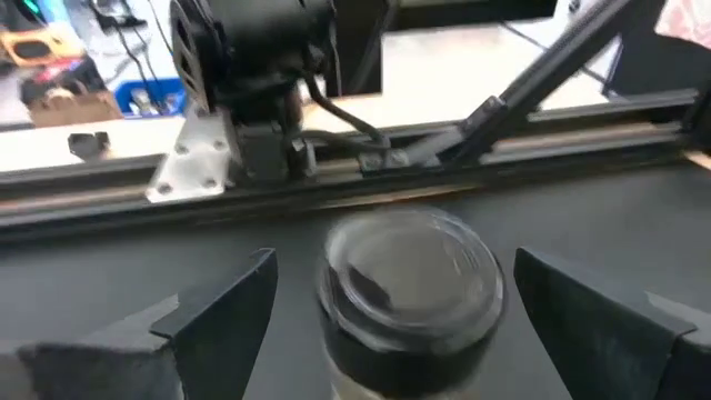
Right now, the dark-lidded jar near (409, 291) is 42 millimeters from the gripper tips.
